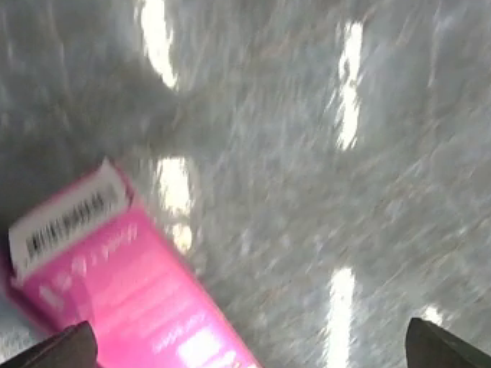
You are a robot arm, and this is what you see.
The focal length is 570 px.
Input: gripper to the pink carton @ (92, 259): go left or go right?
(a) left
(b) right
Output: (a)
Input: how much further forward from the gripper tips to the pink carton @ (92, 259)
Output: 1.3 cm
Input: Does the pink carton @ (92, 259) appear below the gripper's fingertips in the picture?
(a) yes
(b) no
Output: (b)
